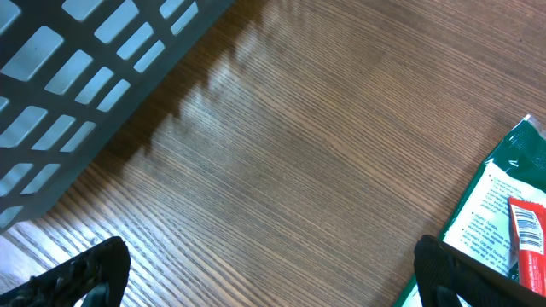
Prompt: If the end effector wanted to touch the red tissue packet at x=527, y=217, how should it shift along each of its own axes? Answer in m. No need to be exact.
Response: right 0.18, down 0.06, forward 0.09

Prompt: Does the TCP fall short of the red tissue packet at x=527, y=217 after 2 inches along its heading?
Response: Yes.

